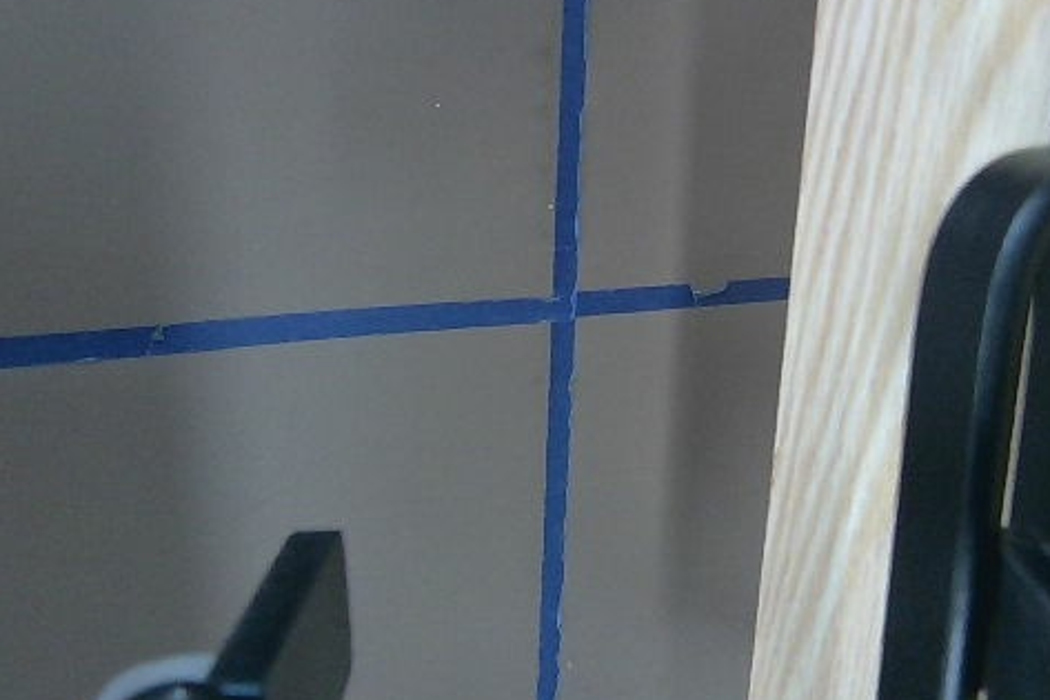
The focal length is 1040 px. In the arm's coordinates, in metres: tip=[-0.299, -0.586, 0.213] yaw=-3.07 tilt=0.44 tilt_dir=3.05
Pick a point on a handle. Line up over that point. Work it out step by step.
Handle: pixel (962, 507)
Where the gripper would land: (362, 262)
Error right in the image ~ 0.026 m
Error up in the image ~ 0.018 m, after correcting for the viewing angle (in raw pixels, the point is below the landing spot)
Image right, in the arm's axes = (cos(yaw), sin(yaw)) = (cos(-3.07), sin(-3.07)) = (-0.997, -0.072)
Image up, in the arm's axes = (-sin(yaw), cos(yaw)) = (0.072, -0.997)
Move = error right * image right + error up * image up = 0.026 * (-0.997, -0.072) + 0.018 * (0.072, -0.997) = (-0.025, -0.020) m
New position = tip + move = (-0.299, -0.586) + (-0.025, -0.020) = (-0.324, -0.606) m
Distance to move = sqrt((-0.025)**2 + (-0.020)**2) = 0.032 m
Lined up before the move (within 0.02 m)? 0.032 >= 0.02, so no
